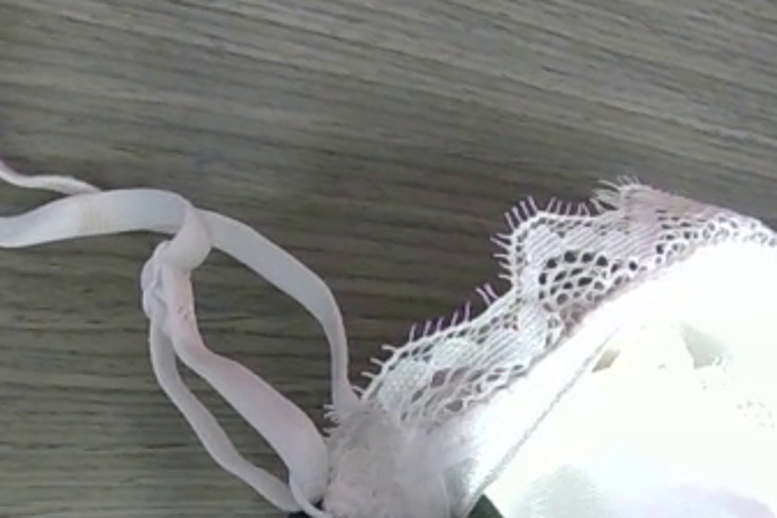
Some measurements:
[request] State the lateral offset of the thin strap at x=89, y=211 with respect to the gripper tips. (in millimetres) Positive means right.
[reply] -53
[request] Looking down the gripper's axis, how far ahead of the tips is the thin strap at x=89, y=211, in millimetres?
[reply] 40
